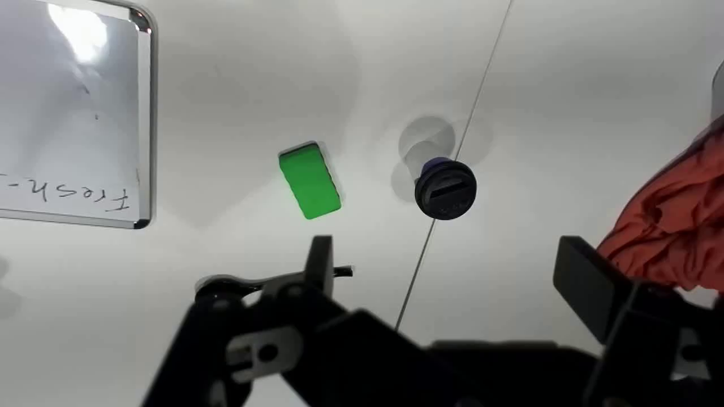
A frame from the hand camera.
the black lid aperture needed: 8 centimetres
